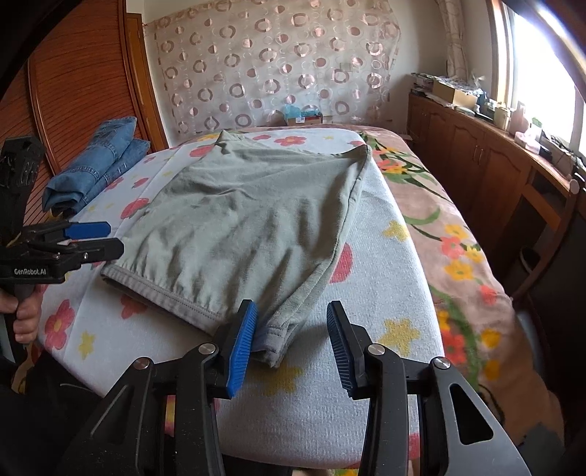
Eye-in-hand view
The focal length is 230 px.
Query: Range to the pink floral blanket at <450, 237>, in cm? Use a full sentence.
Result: Looking through the camera, the pink floral blanket at <450, 237> is about 52.4 centimeters away.
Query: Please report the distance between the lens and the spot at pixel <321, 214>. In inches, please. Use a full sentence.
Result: The spot at pixel <321, 214> lies at roughly 7.7 inches from the camera.
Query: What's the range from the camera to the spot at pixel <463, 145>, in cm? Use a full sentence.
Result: The spot at pixel <463, 145> is at a depth of 101.7 centimeters.
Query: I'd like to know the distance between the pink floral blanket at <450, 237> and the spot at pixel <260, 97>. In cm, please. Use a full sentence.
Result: The actual distance between the pink floral blanket at <450, 237> and the spot at pixel <260, 97> is close to 188.1 centimeters.
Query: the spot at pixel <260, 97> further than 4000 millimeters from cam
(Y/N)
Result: N.
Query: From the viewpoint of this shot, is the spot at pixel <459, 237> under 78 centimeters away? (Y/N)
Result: Y.
